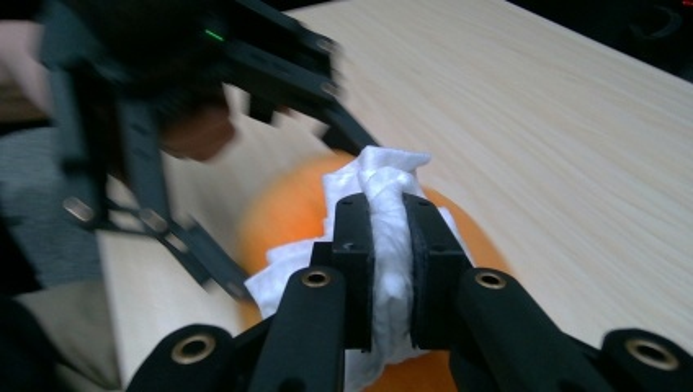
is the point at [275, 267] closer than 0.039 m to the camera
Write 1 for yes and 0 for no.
0
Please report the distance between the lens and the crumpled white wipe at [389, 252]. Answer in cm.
8.6 cm.
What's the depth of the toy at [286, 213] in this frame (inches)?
5.0 in or so.
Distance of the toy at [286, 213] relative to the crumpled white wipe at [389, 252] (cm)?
Best guess: 5.2 cm.
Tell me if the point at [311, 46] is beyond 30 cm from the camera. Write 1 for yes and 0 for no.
0
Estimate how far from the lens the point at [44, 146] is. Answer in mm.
Around 1358 mm.
